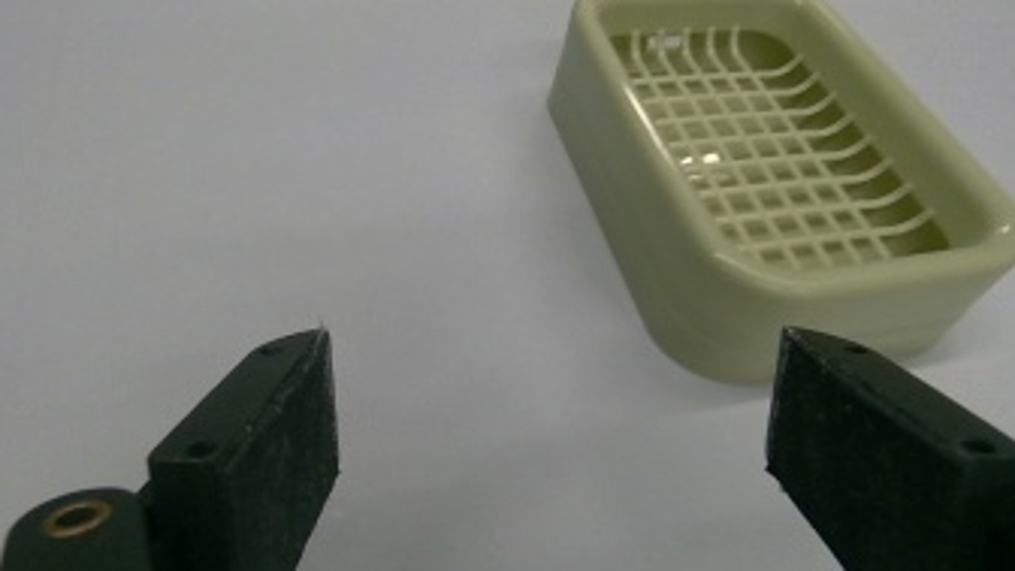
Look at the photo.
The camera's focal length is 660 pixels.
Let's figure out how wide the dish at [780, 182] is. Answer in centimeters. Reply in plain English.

The dish at [780, 182] is approximately 12.8 cm in width.

